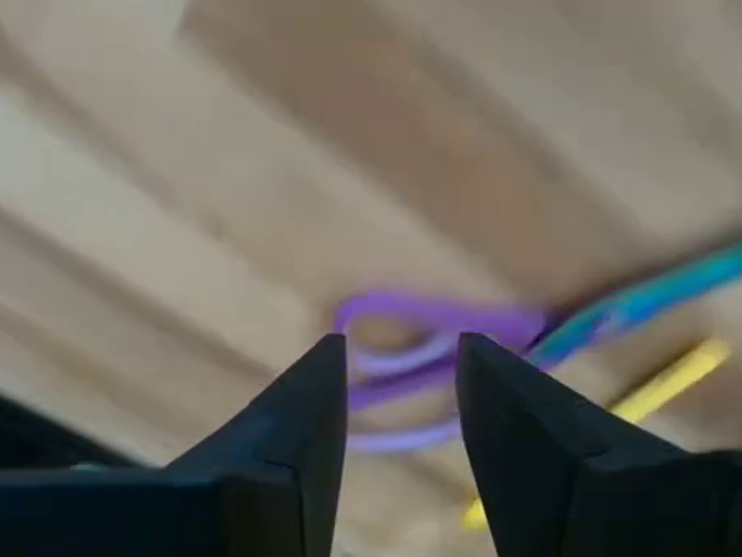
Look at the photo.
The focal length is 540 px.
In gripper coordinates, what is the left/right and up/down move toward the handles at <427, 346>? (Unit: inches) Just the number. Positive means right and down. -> (0.8, 1.7)
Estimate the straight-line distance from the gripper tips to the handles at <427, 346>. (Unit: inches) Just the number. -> 3.7
